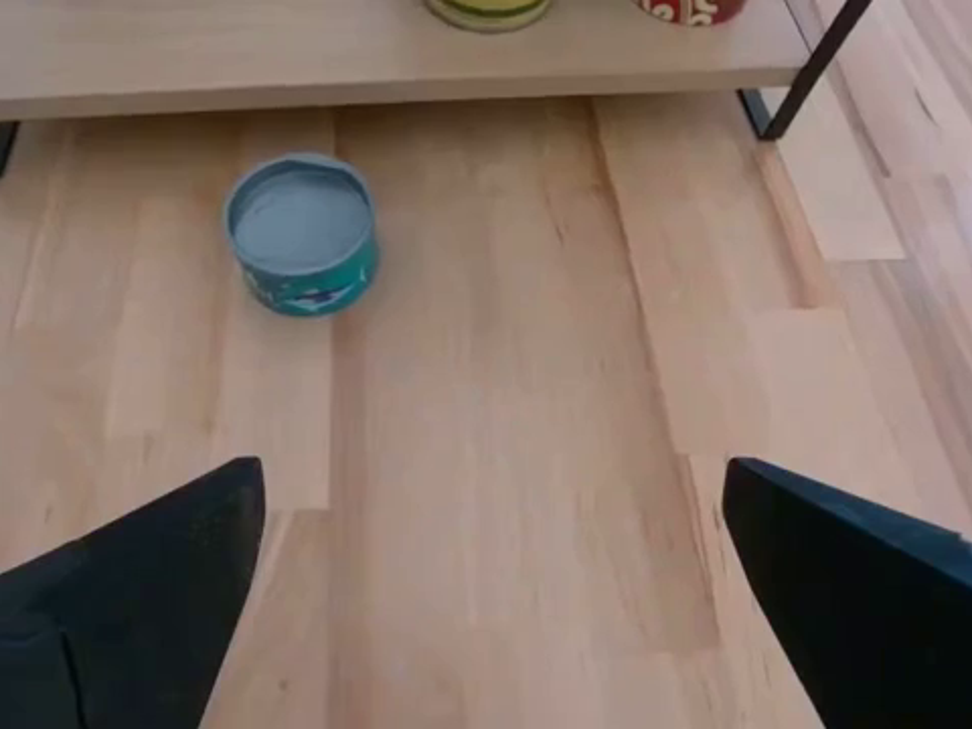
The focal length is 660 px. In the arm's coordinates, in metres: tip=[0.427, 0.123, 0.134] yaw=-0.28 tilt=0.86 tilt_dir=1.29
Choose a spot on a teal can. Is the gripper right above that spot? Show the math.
Teal can: at (300, 211)
Where the gripper would land: (468, 613)
Error right in the picture ≈ -0.070 m
Error up in the picture ≈ 0.158 m
Picture right, in the arm's axes = (cos(yaw), sin(yaw)) = (cos(-0.28), sin(-0.28)) = (0.961, -0.276)
Picture up, in the arm's axes = (-sin(yaw), cos(yaw)) = (0.276, 0.961)
Move = error right · picture right + error up · picture up = -0.070 · (0.961, -0.276) + 0.158 · (0.276, 0.961) = (-0.024, 0.171) m
Goal = tip + move = (0.427, 0.123) + (-0.024, 0.171) = (0.403, 0.294) m
Distance to move = √((-0.024)² + 0.171²) = 0.173 m
Lined up (within 0.02 m)? 0.173 ≥ 0.02, so no
